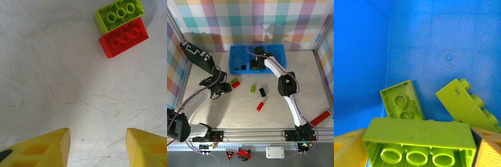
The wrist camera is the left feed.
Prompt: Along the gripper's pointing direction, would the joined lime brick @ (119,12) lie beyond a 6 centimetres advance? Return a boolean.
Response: true

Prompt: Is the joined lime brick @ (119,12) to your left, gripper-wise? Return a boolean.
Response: false

